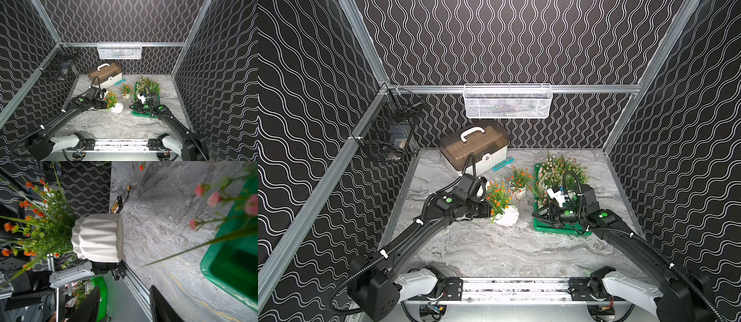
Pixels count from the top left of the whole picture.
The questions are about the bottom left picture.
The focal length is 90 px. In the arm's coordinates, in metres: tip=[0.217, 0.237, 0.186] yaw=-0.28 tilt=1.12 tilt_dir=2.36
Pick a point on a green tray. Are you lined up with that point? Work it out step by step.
Green tray: pixel (223, 251)
Where the gripper would land if lowered vertically: (203, 267)
Gap right in the picture: about 0.038 m
Gap up in the picture: about 0.036 m
Picture right, in the arm's axes = (cos(yaw), sin(yaw)) = (cos(-0.28), sin(-0.28)) = (0.961, -0.276)
Picture up, in the arm's axes = (-sin(yaw), cos(yaw)) = (0.276, 0.961)
Move = gap right * picture right + gap up * picture up = 0.038 * (0.961, -0.276) + 0.036 * (0.276, 0.961) = (0.046, 0.024) m
New position = tip + move = (0.217, 0.237) + (0.046, 0.024) = (0.263, 0.261) m
Length of the move = sqrt(0.046^2 + 0.024^2) = 0.052 m
Lined up (within 0.02 m)? 0.052 >= 0.02, so no
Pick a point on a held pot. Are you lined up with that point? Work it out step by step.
Held pot: pixel (98, 237)
Where the gripper would land if lowered vertically: (203, 267)
Gap right in the picture: about -0.061 m
Gap up in the picture: about 0.052 m
Picture right, in the arm's axes = (cos(yaw), sin(yaw)) = (cos(-0.28), sin(-0.28)) = (0.961, -0.276)
Picture up, in the arm's axes = (-sin(yaw), cos(yaw)) = (0.276, 0.961)
Move = gap right * picture right + gap up * picture up = -0.061 * (0.961, -0.276) + 0.052 * (0.276, 0.961) = (-0.044, 0.067) m
New position = tip + move = (0.217, 0.237) + (-0.044, 0.067) = (0.173, 0.304) m
Length of the move = sqrt((-0.044)^2 + 0.067^2) = 0.080 m
Lined up (within 0.02 m)? 0.080 >= 0.02, so no
